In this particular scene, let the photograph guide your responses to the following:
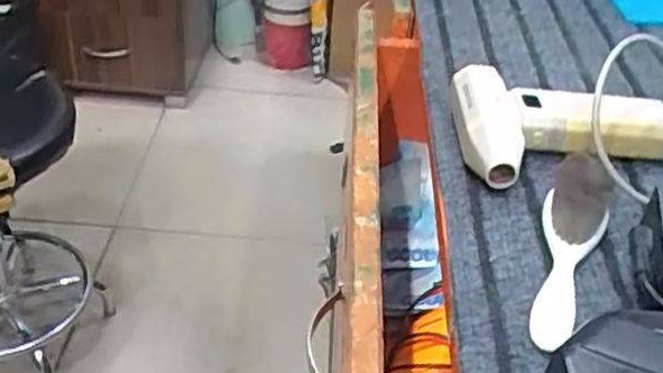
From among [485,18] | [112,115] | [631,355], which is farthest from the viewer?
[112,115]

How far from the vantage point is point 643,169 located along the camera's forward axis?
1.676 feet

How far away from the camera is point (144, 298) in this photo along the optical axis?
151.1 cm

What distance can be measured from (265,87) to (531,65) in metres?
1.605

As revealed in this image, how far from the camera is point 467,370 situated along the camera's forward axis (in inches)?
14.47

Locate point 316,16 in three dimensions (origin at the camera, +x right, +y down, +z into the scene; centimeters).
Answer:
(-3.8, -44.4, 205.2)

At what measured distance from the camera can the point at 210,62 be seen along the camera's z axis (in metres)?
2.229

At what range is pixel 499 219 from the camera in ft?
1.515

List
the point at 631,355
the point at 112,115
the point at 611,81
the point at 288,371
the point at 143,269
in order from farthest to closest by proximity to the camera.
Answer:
the point at 112,115
the point at 143,269
the point at 288,371
the point at 611,81
the point at 631,355

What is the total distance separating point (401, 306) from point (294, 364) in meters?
0.722

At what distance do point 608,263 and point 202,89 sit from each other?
181.4cm

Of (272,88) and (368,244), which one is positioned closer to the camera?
(368,244)

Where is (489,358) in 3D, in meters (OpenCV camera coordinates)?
(0.076, 0.082, 0.374)

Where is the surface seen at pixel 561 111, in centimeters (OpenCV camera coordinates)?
(15.0, -4.9, 51.2)

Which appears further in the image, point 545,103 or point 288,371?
point 288,371

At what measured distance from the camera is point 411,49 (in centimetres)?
69.9

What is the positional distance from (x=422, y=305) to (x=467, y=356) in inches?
9.39

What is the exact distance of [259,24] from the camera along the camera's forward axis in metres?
2.175

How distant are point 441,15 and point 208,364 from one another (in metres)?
0.884

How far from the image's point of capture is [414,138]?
76.3 centimetres

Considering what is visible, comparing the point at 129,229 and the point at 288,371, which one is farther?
the point at 129,229

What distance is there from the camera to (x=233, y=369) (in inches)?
53.48

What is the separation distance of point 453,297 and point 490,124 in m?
0.127
